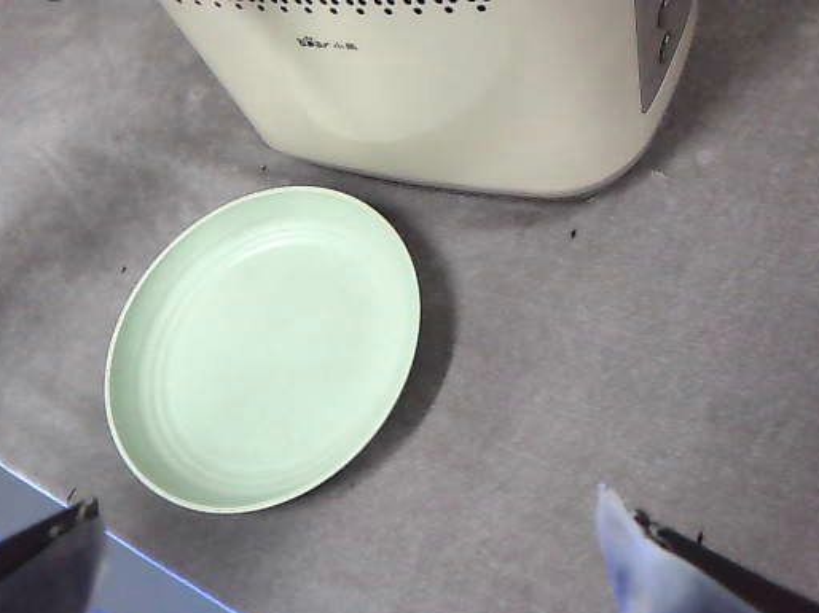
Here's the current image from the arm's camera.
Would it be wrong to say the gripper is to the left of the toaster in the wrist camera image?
no
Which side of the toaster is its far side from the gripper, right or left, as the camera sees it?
right
